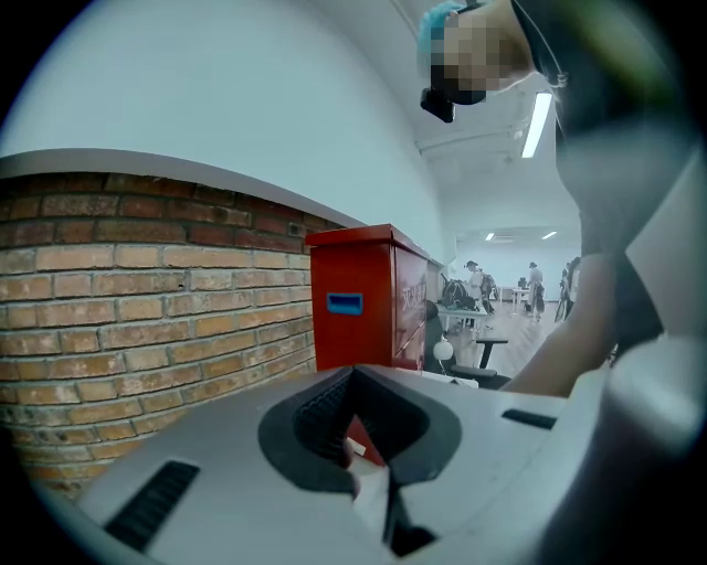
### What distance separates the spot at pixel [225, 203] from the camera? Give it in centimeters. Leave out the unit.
37

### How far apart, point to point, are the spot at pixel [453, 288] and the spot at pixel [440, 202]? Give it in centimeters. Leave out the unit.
161

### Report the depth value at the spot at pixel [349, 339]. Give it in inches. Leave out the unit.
12

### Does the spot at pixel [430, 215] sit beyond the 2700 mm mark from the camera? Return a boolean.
False

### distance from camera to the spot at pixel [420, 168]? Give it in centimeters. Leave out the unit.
154

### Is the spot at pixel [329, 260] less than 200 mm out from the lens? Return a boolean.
False

